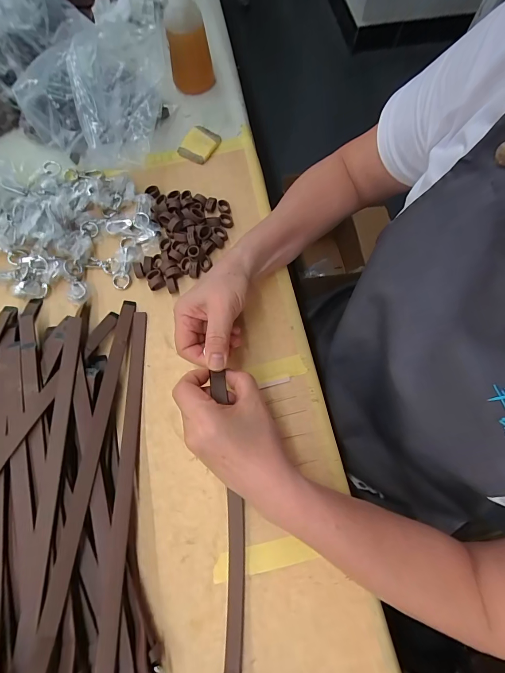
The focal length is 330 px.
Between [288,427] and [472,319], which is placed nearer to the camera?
[472,319]

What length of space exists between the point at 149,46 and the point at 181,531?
60.6 cm

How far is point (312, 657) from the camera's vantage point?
0.291 meters

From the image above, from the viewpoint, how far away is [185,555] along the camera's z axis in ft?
1.056

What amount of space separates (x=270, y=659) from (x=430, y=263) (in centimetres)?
37.1

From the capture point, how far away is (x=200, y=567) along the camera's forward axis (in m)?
0.318

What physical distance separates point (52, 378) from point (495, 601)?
441mm

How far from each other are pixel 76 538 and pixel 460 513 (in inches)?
16.67

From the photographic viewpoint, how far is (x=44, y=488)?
31.3 cm

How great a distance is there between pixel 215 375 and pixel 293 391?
3.74 inches

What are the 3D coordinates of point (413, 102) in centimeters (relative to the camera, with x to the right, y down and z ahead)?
(14.6, -21.3, 29.6)

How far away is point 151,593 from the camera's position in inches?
12.25

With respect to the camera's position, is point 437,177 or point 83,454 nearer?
point 437,177

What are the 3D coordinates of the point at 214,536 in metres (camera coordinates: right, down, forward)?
(-0.038, 0.201, 0.326)

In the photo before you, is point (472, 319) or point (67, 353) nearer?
point (472, 319)

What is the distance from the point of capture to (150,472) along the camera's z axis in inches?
13.67

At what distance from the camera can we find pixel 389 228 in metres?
0.312

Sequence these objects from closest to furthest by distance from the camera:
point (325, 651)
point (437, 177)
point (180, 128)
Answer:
point (437, 177) < point (325, 651) < point (180, 128)

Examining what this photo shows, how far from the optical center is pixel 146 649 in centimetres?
28.5

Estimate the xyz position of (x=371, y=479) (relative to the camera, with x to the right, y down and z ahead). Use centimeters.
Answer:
(15.7, 18.9, 42.9)

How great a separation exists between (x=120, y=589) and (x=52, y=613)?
0.054 m

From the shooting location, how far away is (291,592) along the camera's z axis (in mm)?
308

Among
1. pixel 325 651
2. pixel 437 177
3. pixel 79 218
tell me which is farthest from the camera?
pixel 79 218
